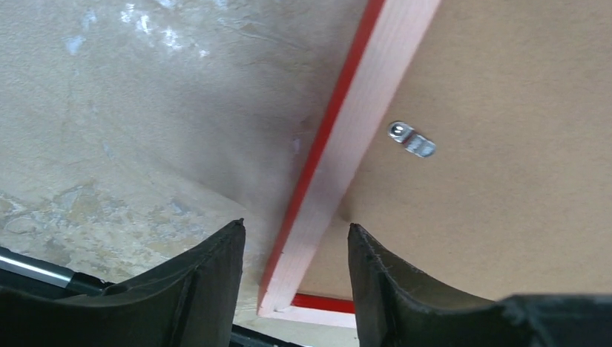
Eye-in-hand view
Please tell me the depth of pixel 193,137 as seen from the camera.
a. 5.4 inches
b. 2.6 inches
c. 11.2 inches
a. 5.4 inches

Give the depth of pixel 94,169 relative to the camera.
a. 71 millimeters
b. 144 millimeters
b. 144 millimeters

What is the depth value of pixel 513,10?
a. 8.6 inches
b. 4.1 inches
b. 4.1 inches

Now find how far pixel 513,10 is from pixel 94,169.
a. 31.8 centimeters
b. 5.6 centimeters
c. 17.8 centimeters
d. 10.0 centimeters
c. 17.8 centimeters

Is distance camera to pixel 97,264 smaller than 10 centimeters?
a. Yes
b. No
b. No

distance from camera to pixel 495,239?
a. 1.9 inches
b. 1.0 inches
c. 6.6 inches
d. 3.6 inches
c. 6.6 inches

